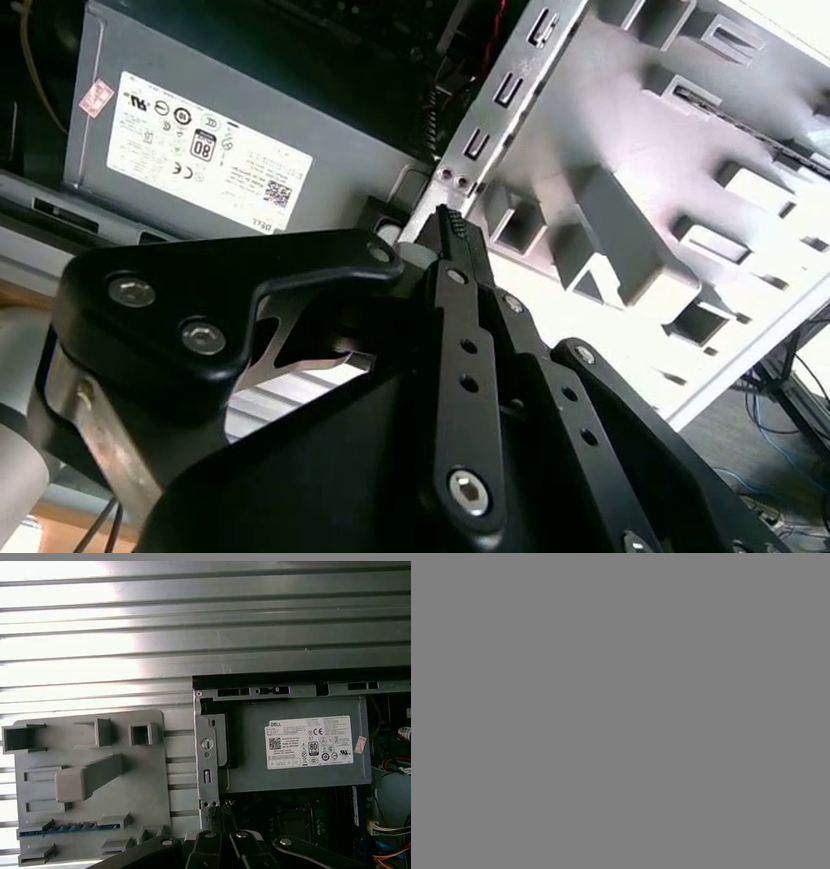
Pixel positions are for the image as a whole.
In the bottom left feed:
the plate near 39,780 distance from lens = 0.358 metres
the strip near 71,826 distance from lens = 0.353 metres
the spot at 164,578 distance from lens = 0.384 metres
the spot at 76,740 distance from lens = 0.367 metres
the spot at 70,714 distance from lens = 0.375 metres
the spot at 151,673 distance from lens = 0.380 metres
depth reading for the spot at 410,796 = 0.369 metres
